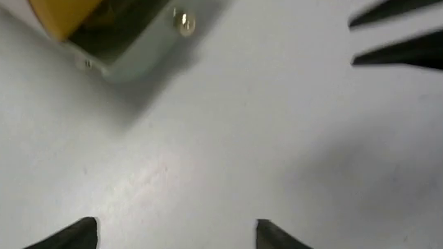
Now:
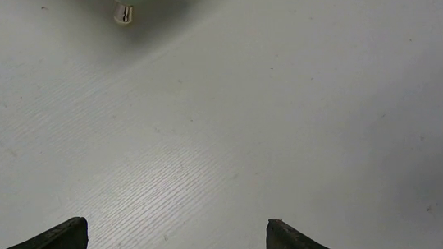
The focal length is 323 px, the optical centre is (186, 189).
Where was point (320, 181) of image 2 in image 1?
[300, 221]
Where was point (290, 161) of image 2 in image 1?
[270, 203]
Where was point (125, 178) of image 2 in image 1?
[103, 236]
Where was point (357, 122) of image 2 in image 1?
[334, 156]
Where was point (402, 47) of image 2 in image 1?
[377, 71]
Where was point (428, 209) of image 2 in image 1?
[405, 241]
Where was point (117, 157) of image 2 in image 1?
[93, 213]
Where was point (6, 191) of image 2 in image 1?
out of view
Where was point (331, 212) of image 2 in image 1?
out of view
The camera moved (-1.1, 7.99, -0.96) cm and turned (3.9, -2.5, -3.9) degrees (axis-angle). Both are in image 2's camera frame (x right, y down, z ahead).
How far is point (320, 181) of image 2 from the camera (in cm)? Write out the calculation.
Match in image 1: (300, 221)
Lens distortion: small
Without the rotation = (300, 221) rotated by (-3.9, 2.5, 3.9) degrees = (314, 253)
Shift in y = 253 - 181 = 72 px
Pixels from centre = 253 - 189 = 64 px
Depth = (focal length × move down - pixels from centre × move ahead) / shift = (323 × 7.99 - 64 × (-0.96)) / 72 = (2580.77 - (-61.44)) / 72 = 2642.21 / 72 = 36.7 cm
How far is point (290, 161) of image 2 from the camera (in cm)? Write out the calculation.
Match in image 1: (270, 203)
Lens distortion: small
Without the rotation = (270, 203) rotated by (-3.9, 2.5, 3.9) degrees = (284, 232)
Shift in y = 232 - 161 = 71 px
Pixels from centre = 232 - 189 = 43 px
Depth = (focal length × move down - pixels from centre × move ahead) / shift = (323 × 7.99 - 43 × (-0.96)) / 71 = (2580.77 - (-41.28)) / 71 = 2622.05 / 71 = 36.9 cm
